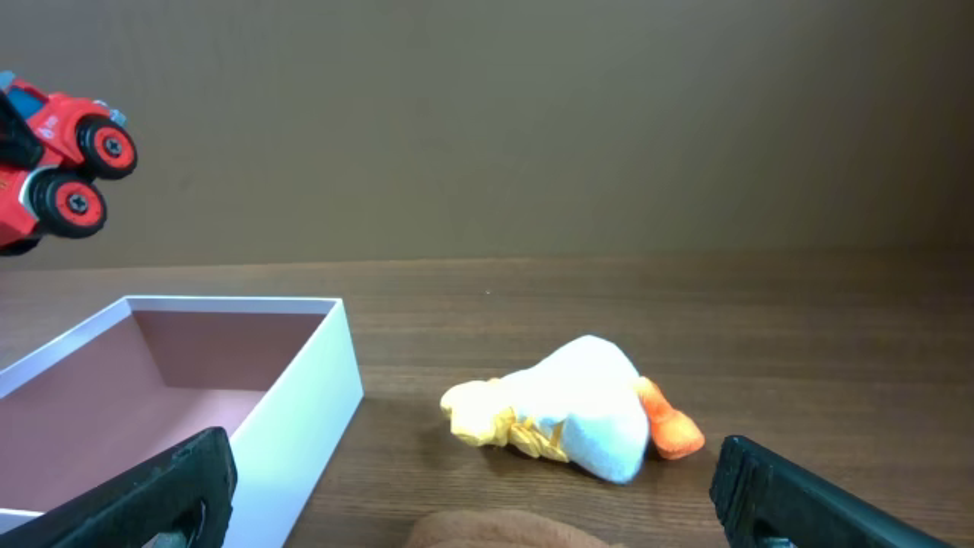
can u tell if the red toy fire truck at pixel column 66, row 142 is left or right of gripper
left
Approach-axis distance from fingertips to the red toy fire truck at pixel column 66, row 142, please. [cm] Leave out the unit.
17.4
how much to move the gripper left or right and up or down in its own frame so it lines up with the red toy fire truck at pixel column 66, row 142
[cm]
20.8 left; 2.9 up
